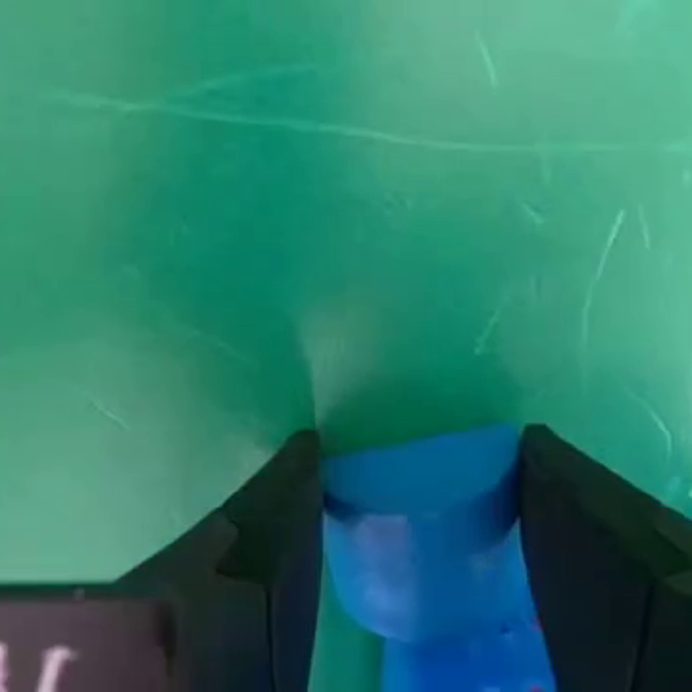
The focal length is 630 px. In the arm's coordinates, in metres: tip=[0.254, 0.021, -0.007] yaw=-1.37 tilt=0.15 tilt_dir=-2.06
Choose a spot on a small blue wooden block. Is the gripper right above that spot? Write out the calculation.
Small blue wooden block: pixel (425, 548)
Going straight down, the gripper lands at: (407, 455)
Error right in the picture ≈ 0.001 m
Error up in the picture ≈ -0.007 m
Picture right, in the arm's axes = (cos(yaw), sin(yaw)) = (cos(-1.37), sin(-1.37)) = (0.199, -0.980)
Picture up, in the arm's axes = (-sin(yaw), cos(yaw)) = (0.980, 0.199)
Move = error right · picture right + error up · picture up = 0.001 · (0.199, -0.980) + (-0.007) · (0.980, 0.199) = (-0.007, -0.002) m
Goal = tip + move = (0.254, 0.021) + (-0.007, -0.002) = (0.247, 0.019) m
Length of the move = √((-0.007)² + (-0.002)²) = 0.007 m
Lined up (within 0.02 m)? 0.007 < 0.02, so yes
